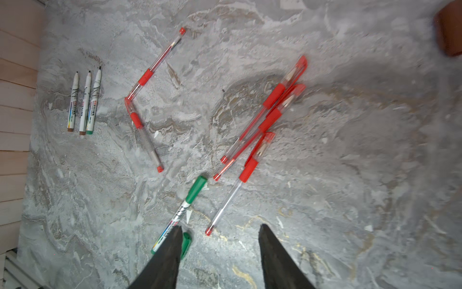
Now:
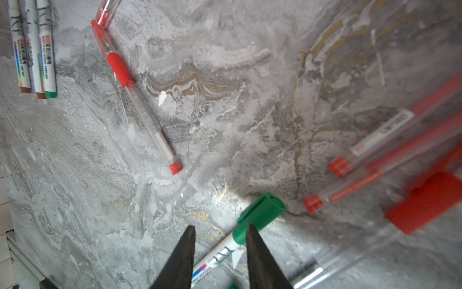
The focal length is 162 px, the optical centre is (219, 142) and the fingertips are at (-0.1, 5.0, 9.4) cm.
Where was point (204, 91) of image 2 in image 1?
[175, 131]
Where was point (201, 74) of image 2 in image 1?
[174, 123]
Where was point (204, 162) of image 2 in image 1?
[174, 164]
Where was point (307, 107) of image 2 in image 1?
[214, 137]
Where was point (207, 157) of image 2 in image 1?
[176, 162]
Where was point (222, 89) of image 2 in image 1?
[183, 129]
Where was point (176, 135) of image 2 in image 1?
[161, 152]
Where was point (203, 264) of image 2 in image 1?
[170, 221]
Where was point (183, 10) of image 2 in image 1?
[169, 97]
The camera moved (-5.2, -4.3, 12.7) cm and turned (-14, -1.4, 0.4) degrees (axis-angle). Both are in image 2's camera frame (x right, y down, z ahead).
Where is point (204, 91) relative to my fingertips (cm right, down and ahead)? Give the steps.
Same point in image 1: (175, 131)
Lens distortion: small
Without the rotation = (175, 131) rotated by (14, 1.4, -0.4) degrees = (177, 90)
Shift in x = 177 - 204 = -27 px
Pixels from centre = 177 - 219 = -42 px
Depth = (focal length * move right - pixels from centre * move ahead) / shift = (162 * (-5.2) - (-42) * 12.7) / (-27) = (-842.4 - (-533.4)) / (-27) = -309 / (-27) = 11.4 cm
Right of the camera ~ -1.1 cm
Down from the camera ~ -3.3 cm
Offset = (right, down, depth) - fingertips = (-1.1, -3.3, 11.4) - (-0.1, 5.0, 9.4) = (-1.0, -8.3, 2.0) cm
Would closing now pinch that exact spot? no
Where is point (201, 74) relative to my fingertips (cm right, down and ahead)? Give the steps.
Same point in image 1: (174, 123)
Lens distortion: small
Without the rotation = (174, 123) rotated by (14, 1.4, -0.4) degrees = (175, 81)
Shift in x = 175 - 201 = -26 px
Pixels from centre = 175 - 219 = -44 px
Depth = (focal length * move right - pixels from centre * move ahead) / shift = (162 * (-5.2) - (-44) * 12.7) / (-26) = (-842.4 - (-558.8)) / (-26) = -283.6 / (-26) = 10.9 cm
Right of the camera ~ -1.3 cm
Down from the camera ~ -4.3 cm
Offset = (right, down, depth) - fingertips = (-1.3, -4.3, 10.9) - (-0.1, 5.0, 9.4) = (-1.2, -9.3, 1.5) cm
Would closing now pinch that exact spot? no
